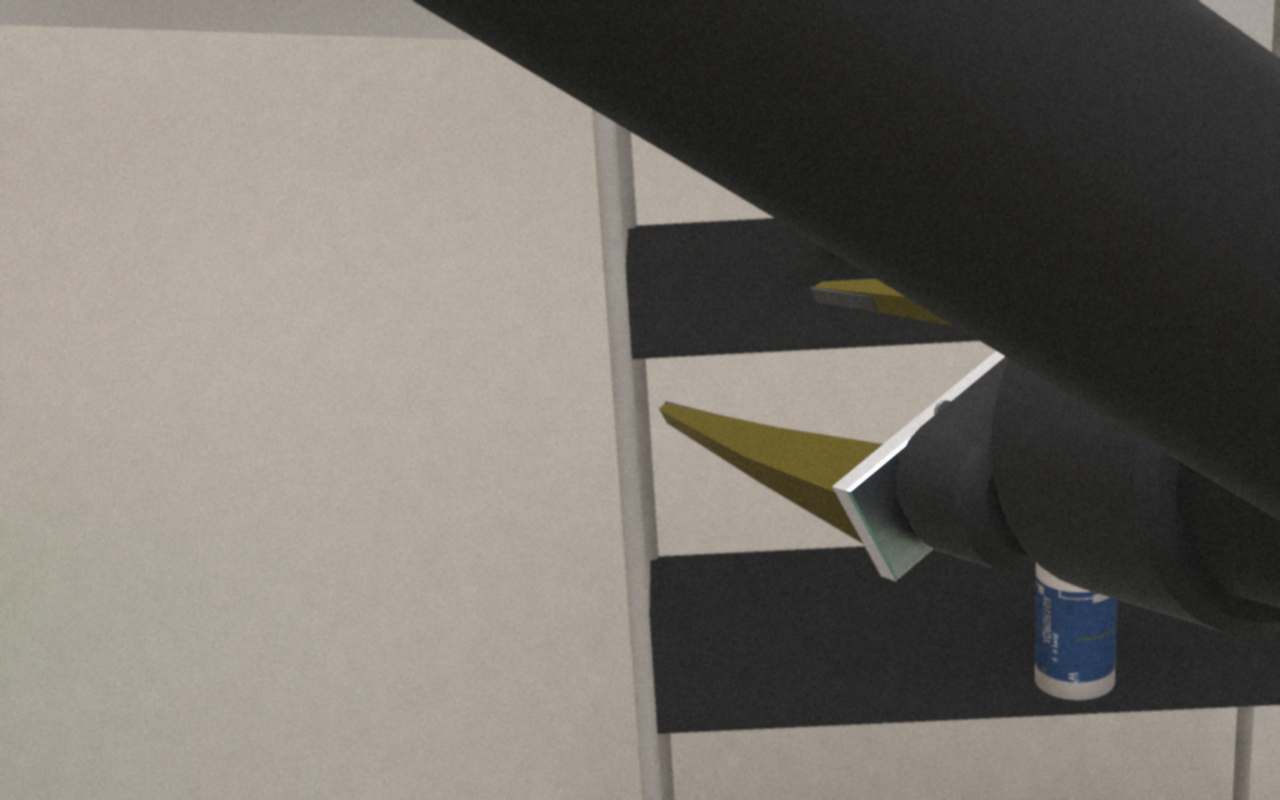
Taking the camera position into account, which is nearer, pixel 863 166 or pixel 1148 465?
pixel 863 166

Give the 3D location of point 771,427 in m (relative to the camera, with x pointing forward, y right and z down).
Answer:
(0.491, 0.030, 0.006)

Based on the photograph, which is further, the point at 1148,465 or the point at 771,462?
the point at 771,462

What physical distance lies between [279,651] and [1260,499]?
220.2cm

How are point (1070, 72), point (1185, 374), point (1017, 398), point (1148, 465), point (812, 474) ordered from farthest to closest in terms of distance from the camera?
point (812, 474), point (1017, 398), point (1148, 465), point (1185, 374), point (1070, 72)

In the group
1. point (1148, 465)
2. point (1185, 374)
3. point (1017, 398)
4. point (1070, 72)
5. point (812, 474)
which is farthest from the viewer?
point (812, 474)

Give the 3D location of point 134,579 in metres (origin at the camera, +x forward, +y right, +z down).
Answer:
(2.615, -0.619, 0.220)

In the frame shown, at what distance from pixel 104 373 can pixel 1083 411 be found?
119.06 inches

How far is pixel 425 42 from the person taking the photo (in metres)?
5.21

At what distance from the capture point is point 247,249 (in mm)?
3790

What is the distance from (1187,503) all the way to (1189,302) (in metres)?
0.11

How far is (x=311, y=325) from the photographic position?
11.183 feet

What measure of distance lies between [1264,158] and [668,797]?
176.7cm

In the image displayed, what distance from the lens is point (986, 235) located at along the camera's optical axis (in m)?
0.26

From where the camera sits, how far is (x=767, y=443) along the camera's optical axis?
0.48 m

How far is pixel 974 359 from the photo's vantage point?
310.2cm

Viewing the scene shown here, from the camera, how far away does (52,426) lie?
10.123 feet

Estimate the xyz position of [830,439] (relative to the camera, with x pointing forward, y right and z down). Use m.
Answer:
(0.466, 0.042, 0.009)

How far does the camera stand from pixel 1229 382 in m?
0.27

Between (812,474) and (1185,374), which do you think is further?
(812,474)

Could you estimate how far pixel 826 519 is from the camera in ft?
1.50

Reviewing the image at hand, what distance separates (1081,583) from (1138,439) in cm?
4.8

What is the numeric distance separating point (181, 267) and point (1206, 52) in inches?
140.60
